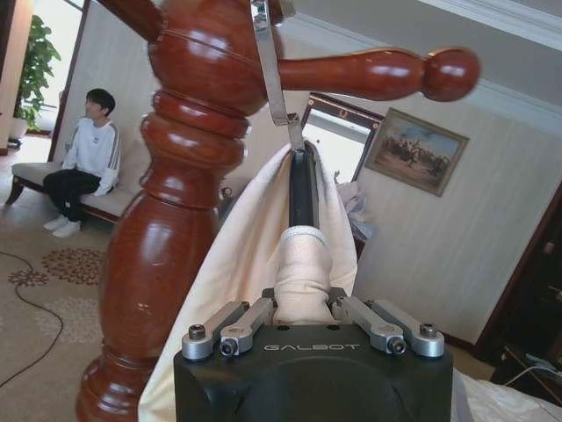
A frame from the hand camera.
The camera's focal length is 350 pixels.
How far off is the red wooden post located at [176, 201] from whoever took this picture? Close to 23 centimeters.
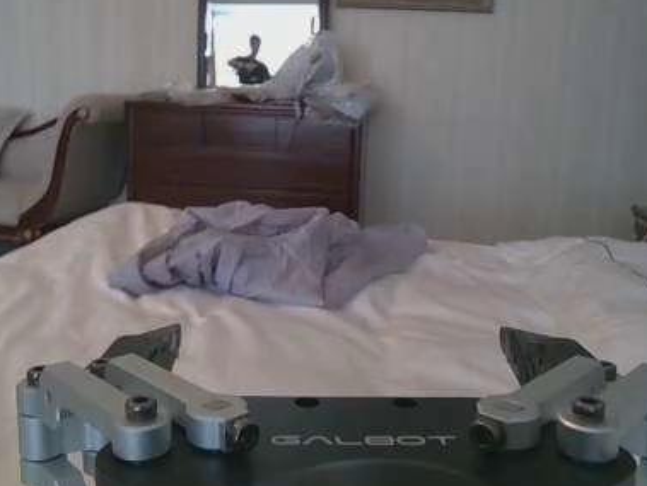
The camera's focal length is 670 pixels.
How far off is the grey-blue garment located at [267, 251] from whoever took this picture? Close to 117 centimeters.
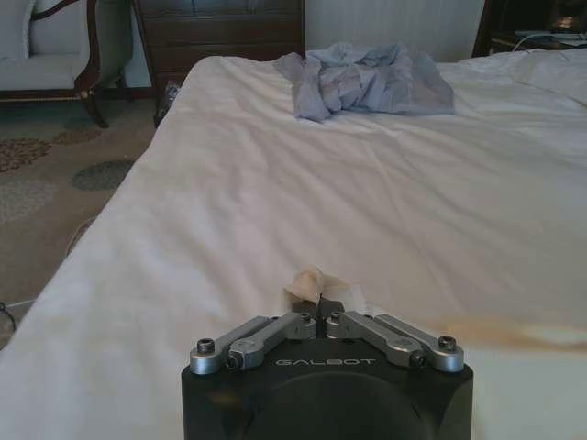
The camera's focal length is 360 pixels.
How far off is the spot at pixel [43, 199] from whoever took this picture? Close to 174 centimeters.
